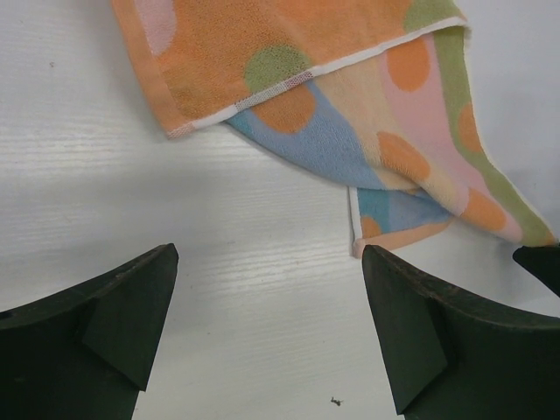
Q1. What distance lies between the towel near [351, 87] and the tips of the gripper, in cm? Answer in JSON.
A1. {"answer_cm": 15.8}

